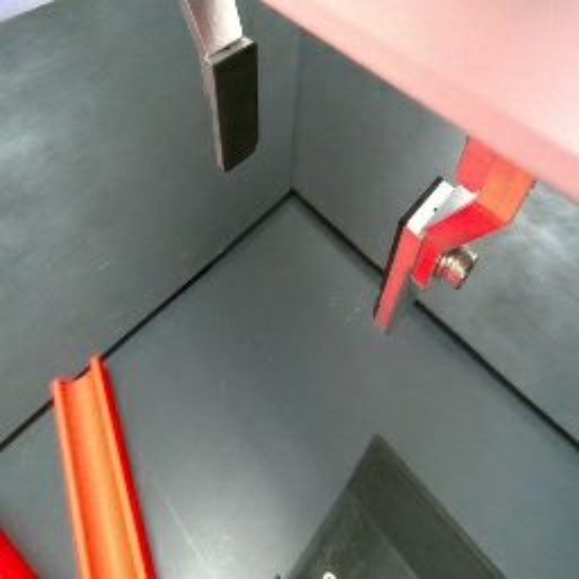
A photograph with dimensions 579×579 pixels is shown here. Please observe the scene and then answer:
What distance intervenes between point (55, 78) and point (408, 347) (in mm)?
350

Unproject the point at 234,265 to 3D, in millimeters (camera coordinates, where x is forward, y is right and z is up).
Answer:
(371, -51, 21)

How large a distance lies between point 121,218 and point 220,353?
128 millimetres

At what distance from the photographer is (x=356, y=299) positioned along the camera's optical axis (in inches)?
13.84

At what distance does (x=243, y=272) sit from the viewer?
36.7cm

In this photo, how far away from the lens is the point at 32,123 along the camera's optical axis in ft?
0.922

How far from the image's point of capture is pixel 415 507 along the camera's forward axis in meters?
0.238

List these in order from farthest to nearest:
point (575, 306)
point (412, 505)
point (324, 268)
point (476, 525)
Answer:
point (324, 268)
point (575, 306)
point (476, 525)
point (412, 505)

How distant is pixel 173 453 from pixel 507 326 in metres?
0.292

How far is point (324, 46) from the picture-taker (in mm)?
388

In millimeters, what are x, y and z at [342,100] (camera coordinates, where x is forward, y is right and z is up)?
(380, 64, 155)

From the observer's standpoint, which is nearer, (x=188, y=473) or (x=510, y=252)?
(x=188, y=473)

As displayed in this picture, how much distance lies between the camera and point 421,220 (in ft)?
0.322

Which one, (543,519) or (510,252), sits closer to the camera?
(543,519)

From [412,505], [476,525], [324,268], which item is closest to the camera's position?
[412,505]

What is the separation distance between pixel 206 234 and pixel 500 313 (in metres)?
0.278

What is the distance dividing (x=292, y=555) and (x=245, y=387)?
105 mm

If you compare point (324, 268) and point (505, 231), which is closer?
point (505, 231)

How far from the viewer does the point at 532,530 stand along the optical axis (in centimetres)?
25.8

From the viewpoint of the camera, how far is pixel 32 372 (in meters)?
0.288

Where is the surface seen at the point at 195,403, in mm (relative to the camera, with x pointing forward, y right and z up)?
(303, -74, -72)

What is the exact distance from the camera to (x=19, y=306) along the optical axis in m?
0.282

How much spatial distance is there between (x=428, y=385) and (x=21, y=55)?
39.1cm
